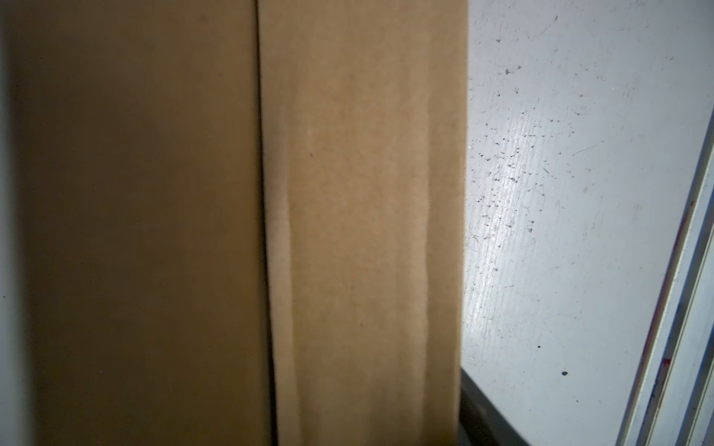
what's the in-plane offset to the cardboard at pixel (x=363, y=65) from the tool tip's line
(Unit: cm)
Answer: I'd say 0.2 centimeters to the right and 9.1 centimeters up.
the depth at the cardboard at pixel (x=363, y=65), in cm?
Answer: Depth: 5.7 centimeters.
